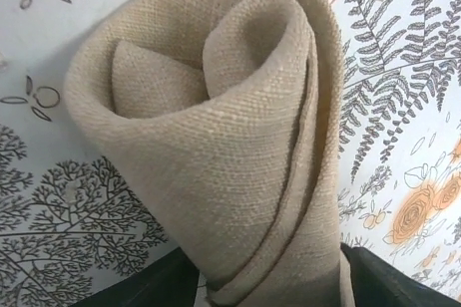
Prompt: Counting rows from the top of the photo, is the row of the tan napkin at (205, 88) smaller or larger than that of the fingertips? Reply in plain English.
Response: The row number is smaller for the tan napkin at (205, 88).

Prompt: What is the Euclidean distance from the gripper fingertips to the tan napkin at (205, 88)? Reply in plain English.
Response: It measures 6.9 cm.

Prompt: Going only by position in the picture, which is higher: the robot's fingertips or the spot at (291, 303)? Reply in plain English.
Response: In the picture, the robot's fingertips appear higher than the spot at (291, 303).

